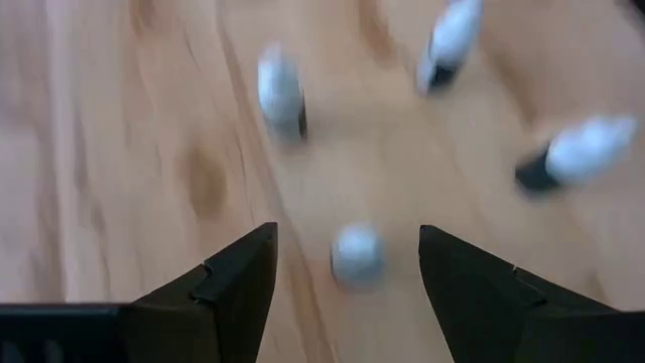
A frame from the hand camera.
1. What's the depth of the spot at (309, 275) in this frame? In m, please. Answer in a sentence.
That's 0.14 metres.
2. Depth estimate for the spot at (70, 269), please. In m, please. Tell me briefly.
Looks like 0.14 metres.
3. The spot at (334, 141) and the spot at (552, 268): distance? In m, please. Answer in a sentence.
I'd say 0.11 metres.
